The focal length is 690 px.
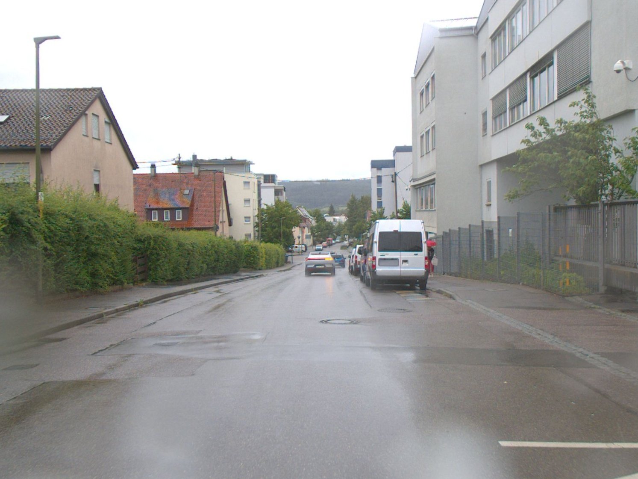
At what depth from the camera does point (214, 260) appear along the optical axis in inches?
1548

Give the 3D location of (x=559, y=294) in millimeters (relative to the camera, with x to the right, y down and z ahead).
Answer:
(6148, 1331, 17602)

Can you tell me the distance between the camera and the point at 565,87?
26.3 meters

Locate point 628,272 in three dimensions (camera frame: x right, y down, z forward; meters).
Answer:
(7.28, 0.74, 16.15)

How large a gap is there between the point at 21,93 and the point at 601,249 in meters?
27.7

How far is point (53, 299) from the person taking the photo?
18.1 metres

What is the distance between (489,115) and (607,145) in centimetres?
2107

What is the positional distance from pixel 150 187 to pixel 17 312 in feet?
182

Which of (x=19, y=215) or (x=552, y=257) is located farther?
(x=552, y=257)

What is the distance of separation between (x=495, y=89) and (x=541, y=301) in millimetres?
24142

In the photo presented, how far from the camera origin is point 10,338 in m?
11.9

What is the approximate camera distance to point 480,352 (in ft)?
30.8

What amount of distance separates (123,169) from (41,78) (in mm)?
21008

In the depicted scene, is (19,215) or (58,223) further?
(58,223)

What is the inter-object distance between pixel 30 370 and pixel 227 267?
36120mm

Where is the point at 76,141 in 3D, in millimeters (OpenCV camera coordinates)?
(-10698, -4114, 30566)

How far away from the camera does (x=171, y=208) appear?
66781 mm

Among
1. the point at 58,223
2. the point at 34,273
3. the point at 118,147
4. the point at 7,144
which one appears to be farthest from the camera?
the point at 118,147

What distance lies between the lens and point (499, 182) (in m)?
39.8

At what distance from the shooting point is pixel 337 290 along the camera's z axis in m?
23.4

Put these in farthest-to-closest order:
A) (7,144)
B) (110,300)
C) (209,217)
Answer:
(209,217), (7,144), (110,300)

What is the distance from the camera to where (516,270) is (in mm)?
21756
